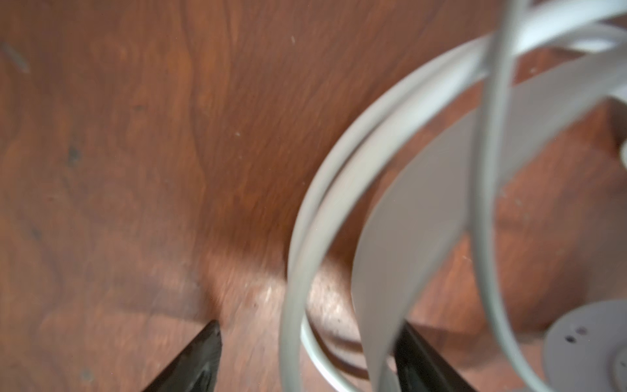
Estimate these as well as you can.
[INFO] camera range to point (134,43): 6.8 cm
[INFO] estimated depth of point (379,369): 7.7 cm
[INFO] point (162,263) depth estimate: 8.9 cm
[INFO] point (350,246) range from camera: 10.0 cm
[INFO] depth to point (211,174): 8.3 cm
